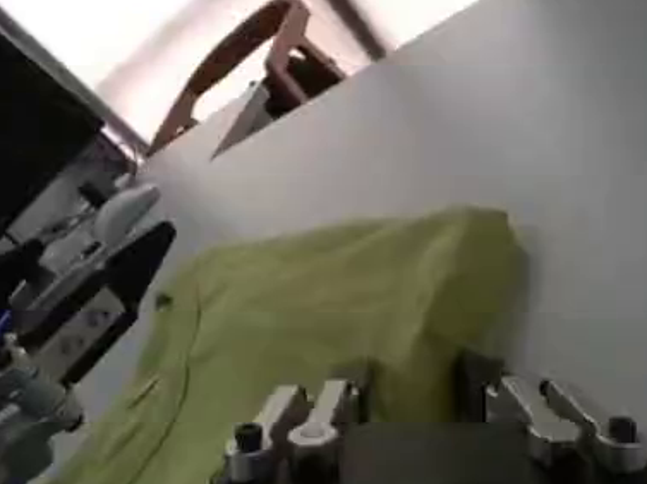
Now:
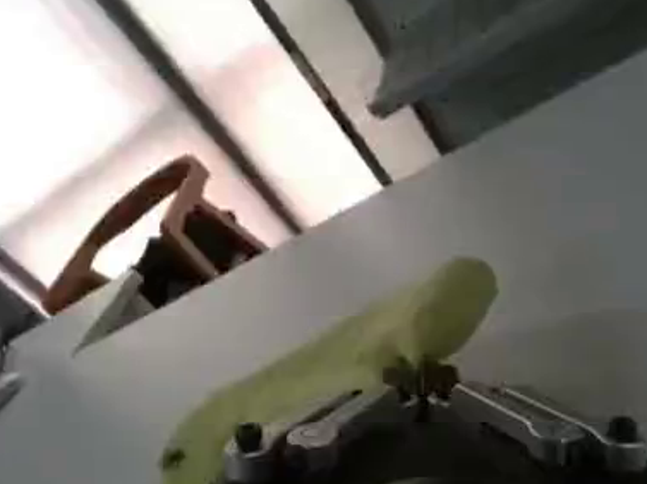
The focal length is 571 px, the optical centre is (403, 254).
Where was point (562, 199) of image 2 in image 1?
out of view
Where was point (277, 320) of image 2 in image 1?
[489, 67]
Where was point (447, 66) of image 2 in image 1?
out of view
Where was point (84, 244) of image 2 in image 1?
[185, 90]
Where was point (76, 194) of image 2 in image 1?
[172, 42]
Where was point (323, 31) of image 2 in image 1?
out of view
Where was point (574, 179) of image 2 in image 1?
out of view
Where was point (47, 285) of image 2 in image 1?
[147, 141]
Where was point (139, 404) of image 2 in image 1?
[316, 176]
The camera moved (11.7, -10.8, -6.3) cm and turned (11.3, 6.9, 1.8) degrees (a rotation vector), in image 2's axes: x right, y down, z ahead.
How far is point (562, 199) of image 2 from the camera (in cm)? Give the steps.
Match in image 1: out of view, so can't triangulate
Estimated depth ≈ 37.8 cm
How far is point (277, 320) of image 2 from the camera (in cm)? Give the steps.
Match in image 1: (489, 67)
Lens distortion: small
With the camera's turn undone = (489, 67) rotated by (-11.3, -6.9, -1.8) degrees = (413, 186)
Shift in x = 413 - 277 = 136 px
Pixels from centre = 413 - 403 = 10 px
Depth = (focal length × move right - pixels from centre × move ahead) / shift = (571 × 11.7 - 10 × (-6.3)) / 136 = (6680.7 - (-63)) / 136 = 6743.7 / 136 = 49.6 cm
